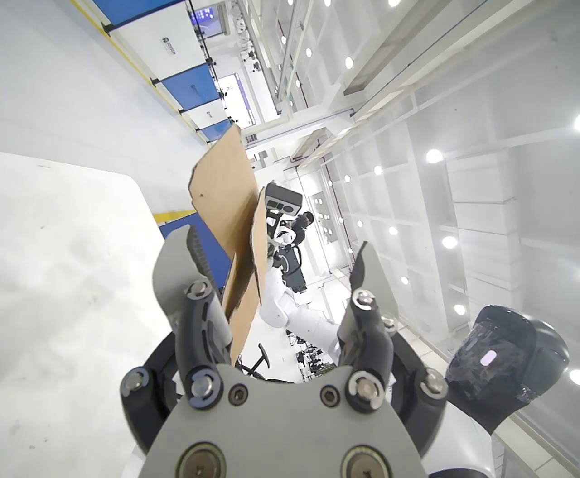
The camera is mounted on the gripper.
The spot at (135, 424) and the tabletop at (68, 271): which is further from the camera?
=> tabletop at (68, 271)
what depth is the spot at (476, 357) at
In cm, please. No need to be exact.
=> 44
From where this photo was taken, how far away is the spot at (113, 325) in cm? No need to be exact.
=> 46
